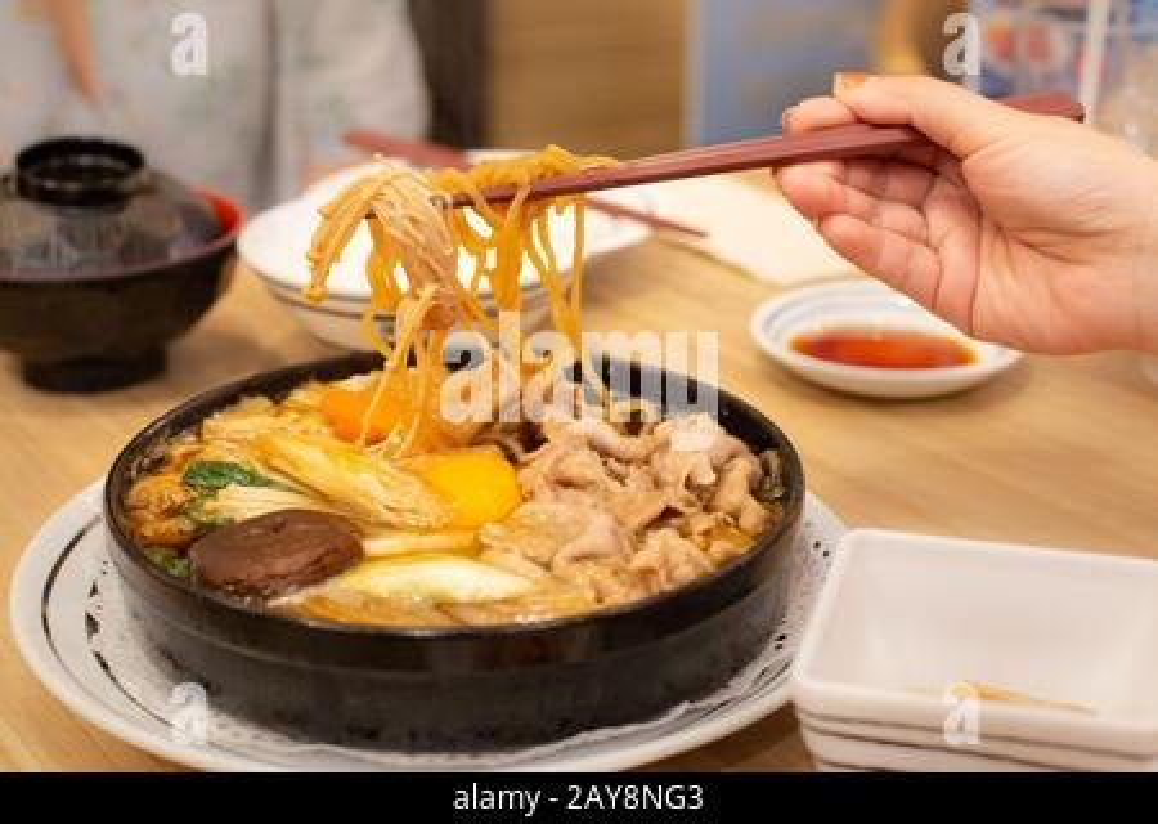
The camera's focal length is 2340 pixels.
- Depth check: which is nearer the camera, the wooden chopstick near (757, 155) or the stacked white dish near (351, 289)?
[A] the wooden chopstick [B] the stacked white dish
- [A] the wooden chopstick
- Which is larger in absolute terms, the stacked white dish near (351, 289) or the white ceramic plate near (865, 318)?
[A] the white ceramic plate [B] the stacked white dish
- [B] the stacked white dish
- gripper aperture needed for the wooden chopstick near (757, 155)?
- 0.3 in
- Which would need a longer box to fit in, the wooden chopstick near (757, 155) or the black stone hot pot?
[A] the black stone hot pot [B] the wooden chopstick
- [B] the wooden chopstick
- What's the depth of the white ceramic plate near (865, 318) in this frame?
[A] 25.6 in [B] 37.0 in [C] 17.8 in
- [B] 37.0 in
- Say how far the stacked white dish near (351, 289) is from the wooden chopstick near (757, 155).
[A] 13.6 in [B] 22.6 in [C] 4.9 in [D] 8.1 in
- [D] 8.1 in
